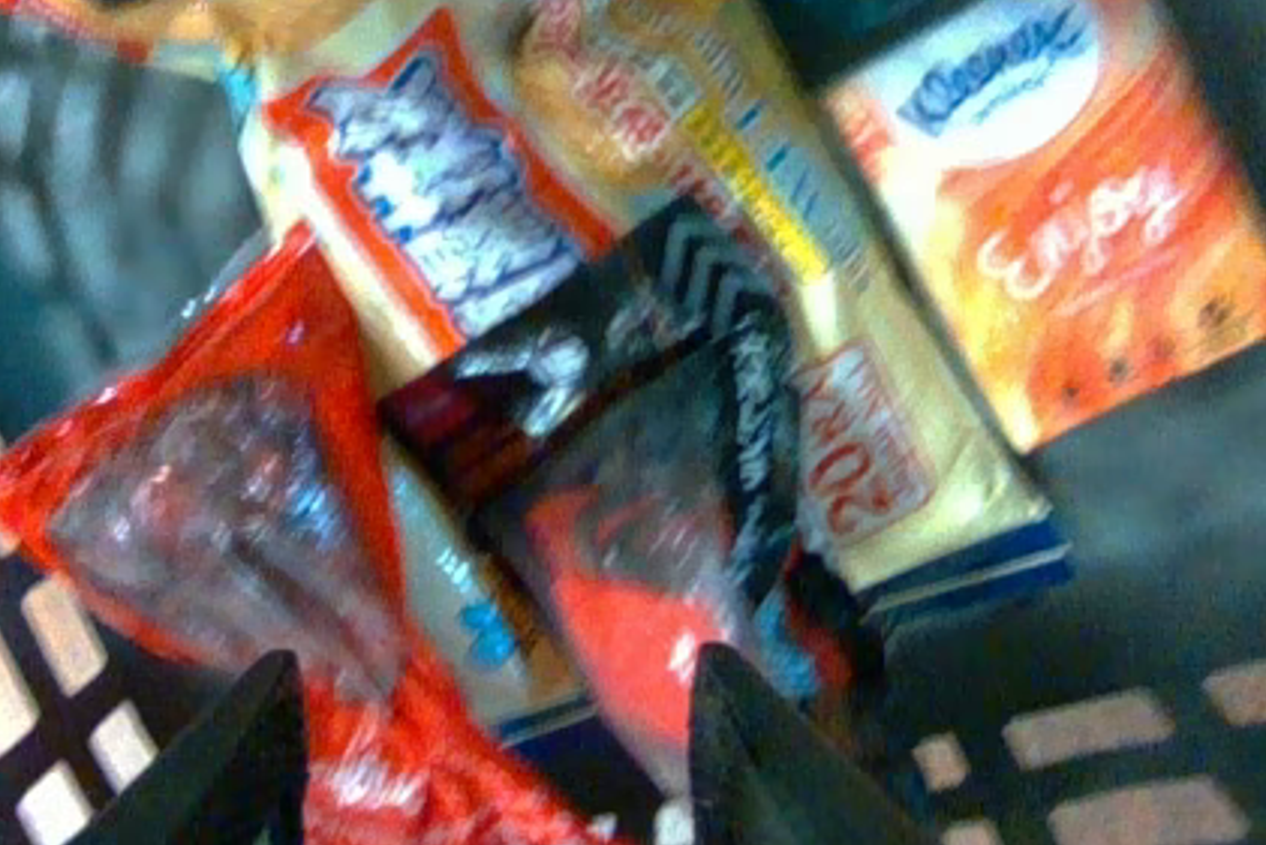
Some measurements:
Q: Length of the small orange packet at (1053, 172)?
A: around 7.1cm
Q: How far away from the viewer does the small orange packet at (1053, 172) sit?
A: around 16.2cm
